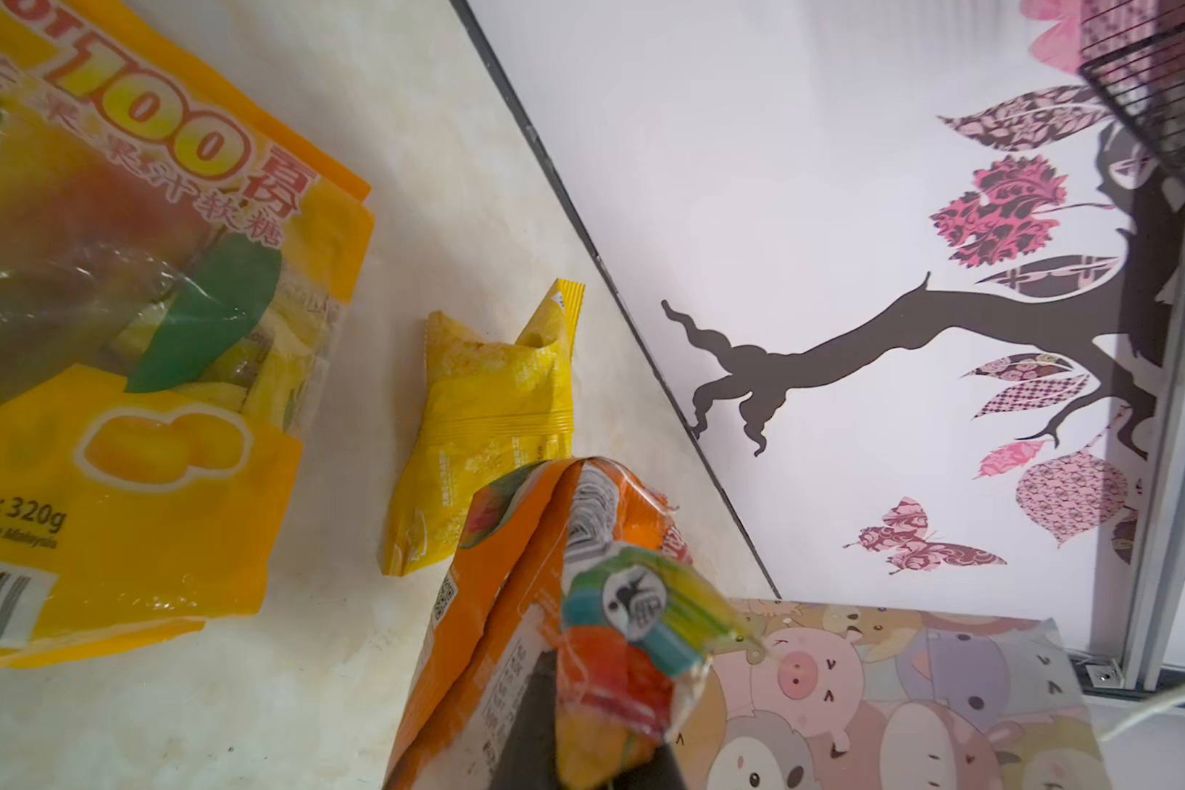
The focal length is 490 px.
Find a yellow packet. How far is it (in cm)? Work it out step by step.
Location: (499, 405)
Endpoints: (423, 416), (572, 447)
Apparent size = √((572 - 423)² + (447 - 416)²) = 152 px
Actual size ≈ 7.6 cm
Distance from the camera = focal length × actual size / apparent size = 490 × 7.6 / 152 = 24.5 cm
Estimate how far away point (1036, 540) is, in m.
0.60
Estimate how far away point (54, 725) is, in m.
0.15
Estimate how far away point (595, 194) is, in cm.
45.6
